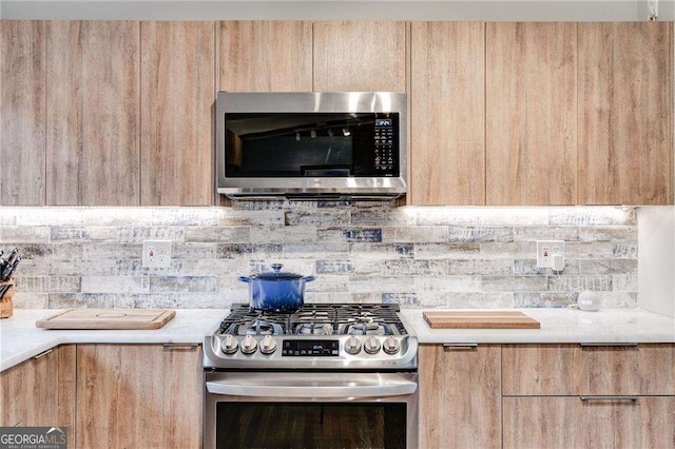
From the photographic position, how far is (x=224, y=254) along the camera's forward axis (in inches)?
96.4

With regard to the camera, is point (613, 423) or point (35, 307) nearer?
point (613, 423)

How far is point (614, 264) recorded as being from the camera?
2447mm

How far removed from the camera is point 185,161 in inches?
84.4

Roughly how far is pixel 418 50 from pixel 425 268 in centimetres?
104

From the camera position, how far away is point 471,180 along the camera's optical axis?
2.13m

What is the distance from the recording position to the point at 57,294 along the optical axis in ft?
7.93

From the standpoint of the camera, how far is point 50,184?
6.98 feet

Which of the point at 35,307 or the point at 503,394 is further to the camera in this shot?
the point at 35,307

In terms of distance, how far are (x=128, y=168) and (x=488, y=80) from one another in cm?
163

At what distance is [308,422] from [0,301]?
4.96 ft

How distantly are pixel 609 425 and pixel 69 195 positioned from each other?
241 centimetres

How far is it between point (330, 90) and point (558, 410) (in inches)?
63.1

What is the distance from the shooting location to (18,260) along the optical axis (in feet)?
7.35

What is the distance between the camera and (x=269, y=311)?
2146mm

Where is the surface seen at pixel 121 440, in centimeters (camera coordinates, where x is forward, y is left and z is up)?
(186, 83, -83)

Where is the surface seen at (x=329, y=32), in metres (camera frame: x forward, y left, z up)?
(2.15, 0.04, 0.85)

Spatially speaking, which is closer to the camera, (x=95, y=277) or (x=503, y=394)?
(x=503, y=394)

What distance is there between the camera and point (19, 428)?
5.48 feet

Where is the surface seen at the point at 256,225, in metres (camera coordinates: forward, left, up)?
(2.45, 0.41, 0.00)

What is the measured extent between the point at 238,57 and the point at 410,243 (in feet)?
3.94
